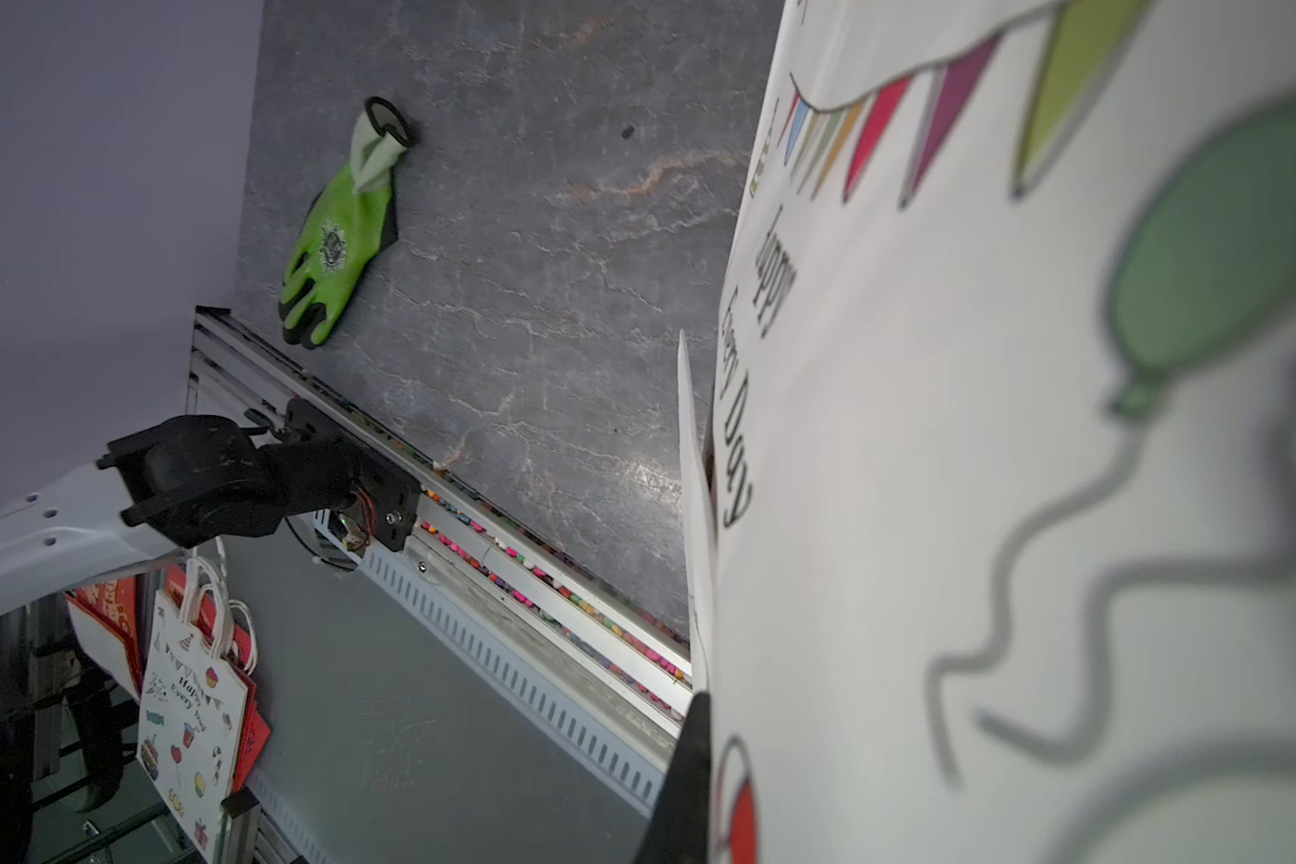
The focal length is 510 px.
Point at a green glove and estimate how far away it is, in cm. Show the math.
Position in the image: (347, 230)
Opposite edges: (290, 342), (405, 123)
Size in the image = √((405 - 290)² + (342 - 123)²) = 247 px
True size ≈ 23.6 cm
Depth = focal length · true size / size in the image = 510 · 23.6 / 247 = 48.7 cm
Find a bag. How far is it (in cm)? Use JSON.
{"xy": [197, 690], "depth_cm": 64.0}
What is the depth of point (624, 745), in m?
0.39
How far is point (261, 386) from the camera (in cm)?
54.8
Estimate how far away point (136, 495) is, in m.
0.36
